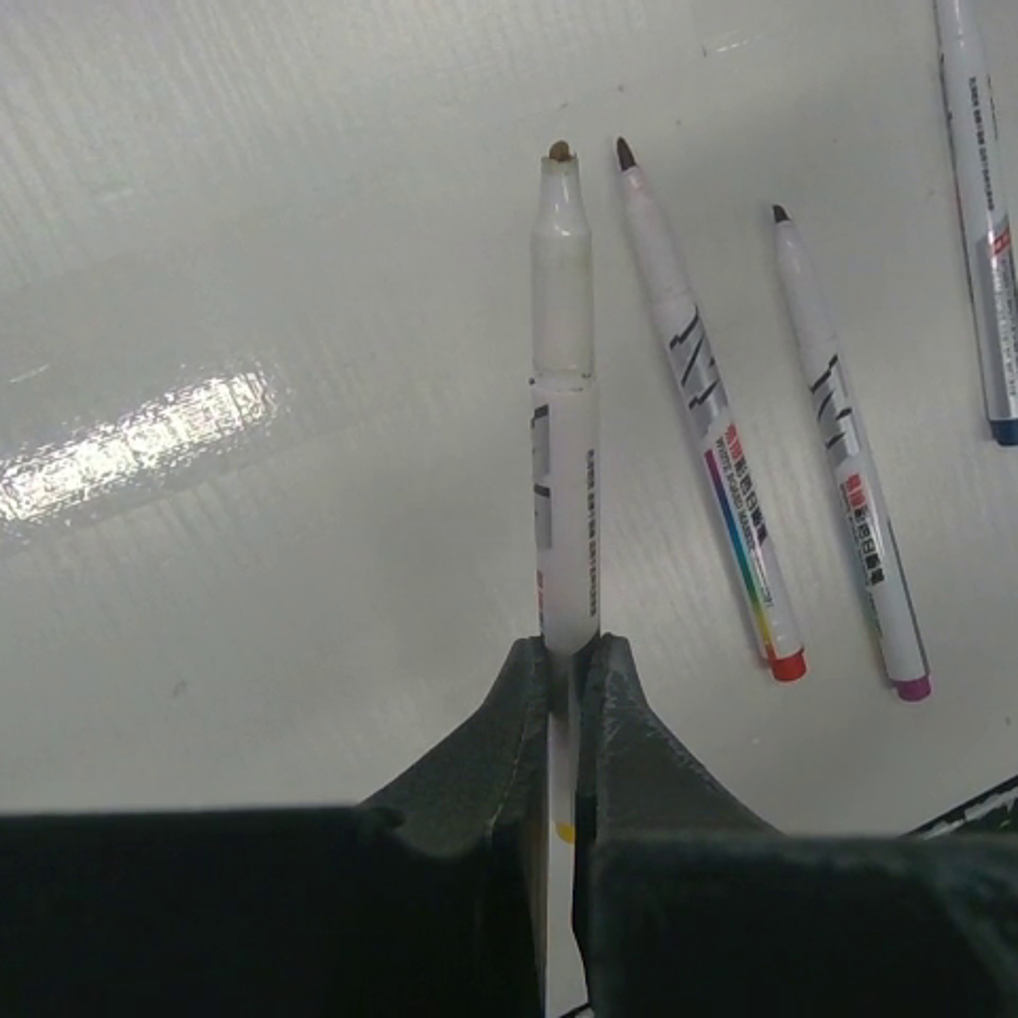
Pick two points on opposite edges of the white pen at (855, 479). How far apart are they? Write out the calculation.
Real span ~ 13.2 cm
Edges: (781, 207), (916, 700)
Span in the image = sqrt((916 - 781)**2 + (700 - 207)**2) = 511 px
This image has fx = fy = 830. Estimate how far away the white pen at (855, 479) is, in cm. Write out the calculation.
Depth = focal length * real span / span in the image = 830 * 13.2 / 511 = 21.4 cm
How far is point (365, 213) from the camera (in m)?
0.173
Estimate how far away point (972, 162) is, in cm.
19.8
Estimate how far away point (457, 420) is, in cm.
18.5
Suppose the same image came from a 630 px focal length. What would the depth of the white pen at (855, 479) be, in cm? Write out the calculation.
Depth = focal length * real span / span in the image = 630 * 13.2 / 511 = 16.3 cm
